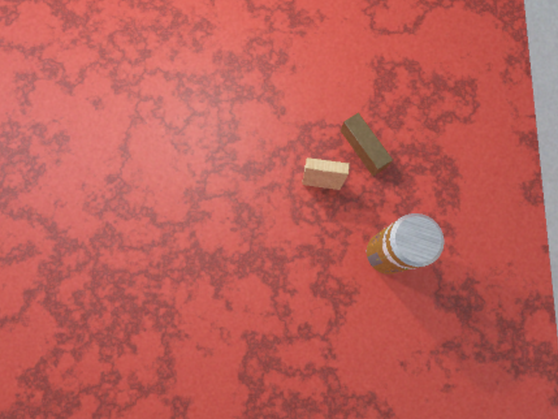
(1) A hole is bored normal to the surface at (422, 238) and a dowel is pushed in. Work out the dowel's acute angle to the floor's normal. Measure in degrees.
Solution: 0 deg
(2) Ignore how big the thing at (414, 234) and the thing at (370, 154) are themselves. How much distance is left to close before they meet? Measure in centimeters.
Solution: 7.5 cm
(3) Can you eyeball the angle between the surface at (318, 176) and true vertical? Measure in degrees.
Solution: 1 deg
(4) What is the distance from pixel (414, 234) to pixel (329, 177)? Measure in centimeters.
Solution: 13.6 cm
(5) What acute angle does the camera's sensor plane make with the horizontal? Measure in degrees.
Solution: 11 deg
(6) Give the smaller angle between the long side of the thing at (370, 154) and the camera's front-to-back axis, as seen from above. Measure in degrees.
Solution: 32 deg
